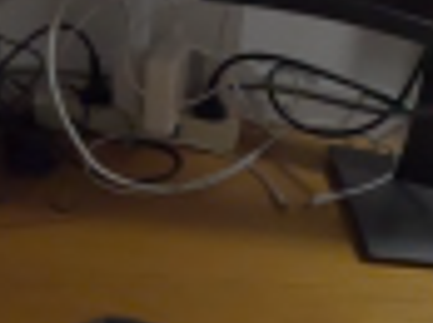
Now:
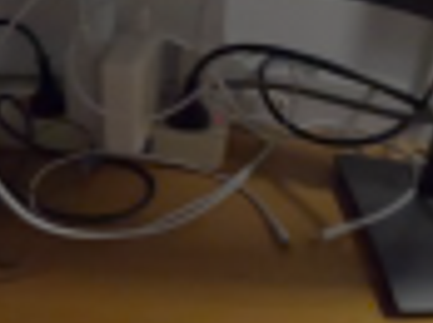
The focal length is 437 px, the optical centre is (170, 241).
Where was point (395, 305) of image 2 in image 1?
[368, 253]
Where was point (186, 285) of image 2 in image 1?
[205, 229]
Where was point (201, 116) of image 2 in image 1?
[220, 109]
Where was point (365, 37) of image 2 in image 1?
[357, 55]
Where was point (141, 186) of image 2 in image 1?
[170, 161]
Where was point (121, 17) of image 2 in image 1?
[157, 29]
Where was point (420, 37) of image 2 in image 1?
[407, 52]
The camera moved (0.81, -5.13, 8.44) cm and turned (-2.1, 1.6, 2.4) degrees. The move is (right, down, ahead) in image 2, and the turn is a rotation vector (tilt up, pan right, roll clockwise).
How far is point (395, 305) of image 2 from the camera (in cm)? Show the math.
Same point in image 1: (368, 253)
Lens distortion: too large to triangulate
Depth ~ 25.3 cm
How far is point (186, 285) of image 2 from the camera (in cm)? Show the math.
Same point in image 1: (205, 229)
Lens distortion: small
With the camera's turn undone = (205, 229) rotated by (2.1, -1.6, -2.4) degrees = (192, 212)
Disparity in y = 212 - 285 = -73 px
Pixels from centre = 212 - 241 = -29 px
Depth = (focal length * move down - pixels from centre * move ahead) / disparity = (437 * (-5.13) - (-29) * 8.44) / (-73) = (-2241.81 - (-244.76)) / (-73) = -1997.05 / (-73) = 27.4 cm
